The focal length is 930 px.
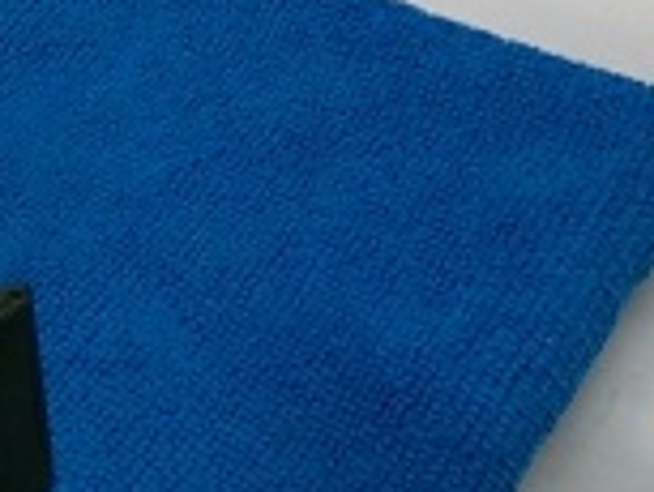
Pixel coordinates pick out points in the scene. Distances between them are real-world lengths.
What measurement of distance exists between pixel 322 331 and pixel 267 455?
0.83 inches

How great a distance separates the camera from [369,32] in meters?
0.174

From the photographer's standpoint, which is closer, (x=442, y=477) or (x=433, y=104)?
(x=442, y=477)

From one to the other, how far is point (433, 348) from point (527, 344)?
1.4 centimetres

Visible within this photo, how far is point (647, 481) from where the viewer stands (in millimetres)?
132

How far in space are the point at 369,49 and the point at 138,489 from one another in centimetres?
8.8

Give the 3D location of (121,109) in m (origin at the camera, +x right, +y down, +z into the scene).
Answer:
(-0.038, -0.026, 0.179)

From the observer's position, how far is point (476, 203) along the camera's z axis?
150 millimetres

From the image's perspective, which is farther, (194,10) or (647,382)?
(194,10)

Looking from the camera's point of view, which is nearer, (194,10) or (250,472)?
(250,472)

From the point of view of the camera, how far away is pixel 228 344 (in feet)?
0.485

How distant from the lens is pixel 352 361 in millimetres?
141

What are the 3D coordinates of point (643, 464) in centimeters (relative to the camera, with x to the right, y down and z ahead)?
(4.7, 3.2, 13.4)

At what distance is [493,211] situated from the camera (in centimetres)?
14.9

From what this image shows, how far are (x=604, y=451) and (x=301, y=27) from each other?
9.6 cm

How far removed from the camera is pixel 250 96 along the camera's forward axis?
0.174 m

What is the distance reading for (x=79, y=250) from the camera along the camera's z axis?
0.164 meters

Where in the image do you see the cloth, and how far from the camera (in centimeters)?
(198,318), 15.2 centimeters
